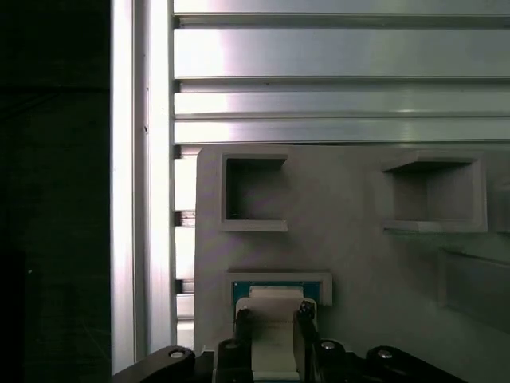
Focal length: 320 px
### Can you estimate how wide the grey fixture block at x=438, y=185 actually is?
4.7 cm

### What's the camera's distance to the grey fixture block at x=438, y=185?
17.3 cm

